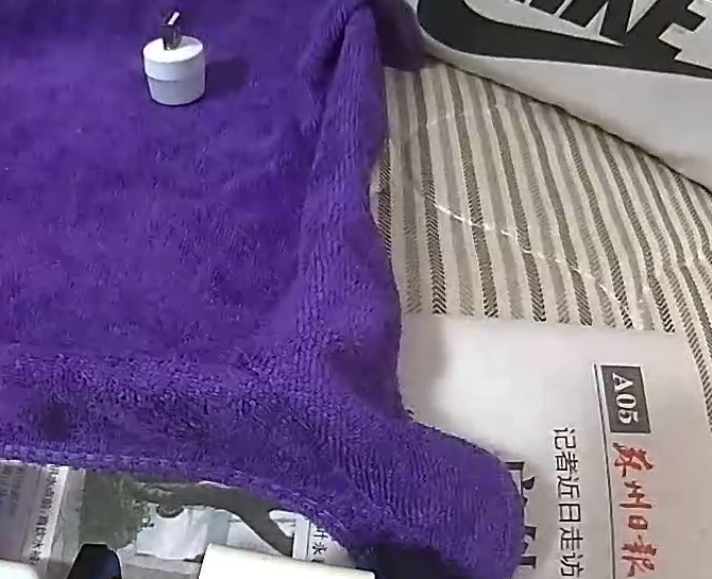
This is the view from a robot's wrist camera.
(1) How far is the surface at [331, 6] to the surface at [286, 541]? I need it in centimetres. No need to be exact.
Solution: 20 centimetres
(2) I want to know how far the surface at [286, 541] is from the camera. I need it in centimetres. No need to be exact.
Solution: 14 centimetres
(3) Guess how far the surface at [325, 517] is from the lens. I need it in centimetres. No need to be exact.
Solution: 14 centimetres
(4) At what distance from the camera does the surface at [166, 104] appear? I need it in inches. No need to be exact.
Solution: 10 inches
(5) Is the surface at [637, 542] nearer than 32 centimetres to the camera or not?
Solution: yes
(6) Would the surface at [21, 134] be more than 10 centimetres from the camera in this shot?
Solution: yes
